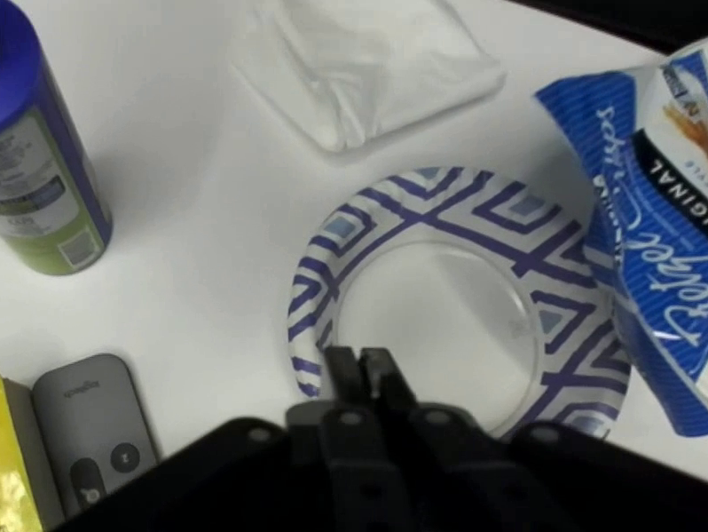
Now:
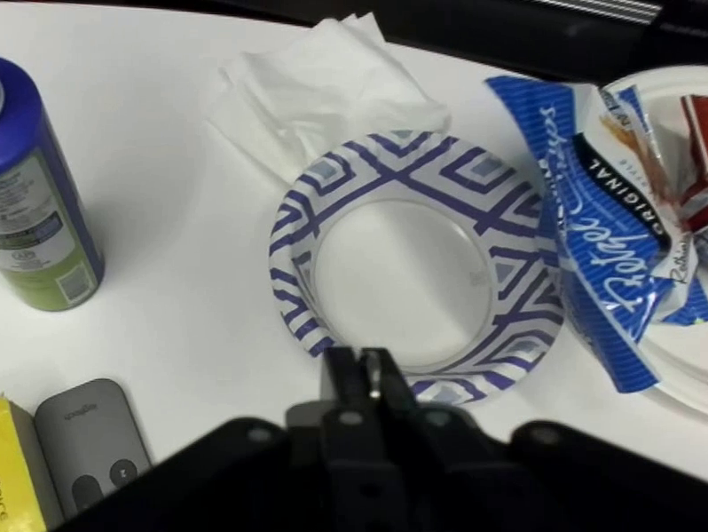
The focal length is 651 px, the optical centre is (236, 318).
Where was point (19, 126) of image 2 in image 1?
[13, 81]
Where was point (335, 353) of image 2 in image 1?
on the gripper
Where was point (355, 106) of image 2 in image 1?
[399, 56]
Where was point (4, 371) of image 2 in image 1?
[1, 340]
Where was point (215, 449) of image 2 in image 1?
on the gripper
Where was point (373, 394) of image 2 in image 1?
on the gripper
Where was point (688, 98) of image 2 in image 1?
out of view
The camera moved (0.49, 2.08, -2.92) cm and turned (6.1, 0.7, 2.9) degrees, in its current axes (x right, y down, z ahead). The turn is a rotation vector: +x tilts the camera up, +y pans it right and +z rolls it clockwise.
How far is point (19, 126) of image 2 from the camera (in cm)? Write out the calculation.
Match in image 1: (13, 81)
Lens distortion: small
Without the rotation = (13, 81) rotated by (-6.1, -0.7, -2.9) degrees = (1, 167)
Shift in y = 167 − 126 = 41 px
Pixels from centre = 167 − 318 = -151 px
Depth = (focal length × move down − pixels from centre × move ahead) ÷ shift = (651 × 2.08 − (-151) × (-2.92)) ÷ 41 = (1354.08 − 440.92) ÷ 41 = 913.16 ÷ 41 = 22.3 cm
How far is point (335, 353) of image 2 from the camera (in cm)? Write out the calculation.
Match in image 1: it moves with the camera, so can't triangulate
Depth by eye ≈ 16.3 cm
